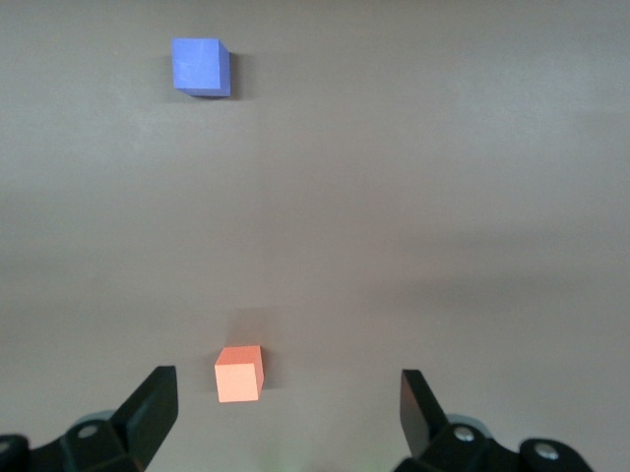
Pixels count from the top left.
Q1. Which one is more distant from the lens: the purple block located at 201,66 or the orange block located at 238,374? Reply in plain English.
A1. It would be the orange block.

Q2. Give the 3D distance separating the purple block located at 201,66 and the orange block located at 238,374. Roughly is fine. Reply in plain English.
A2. About 436 millimeters apart.

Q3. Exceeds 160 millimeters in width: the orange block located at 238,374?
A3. No.

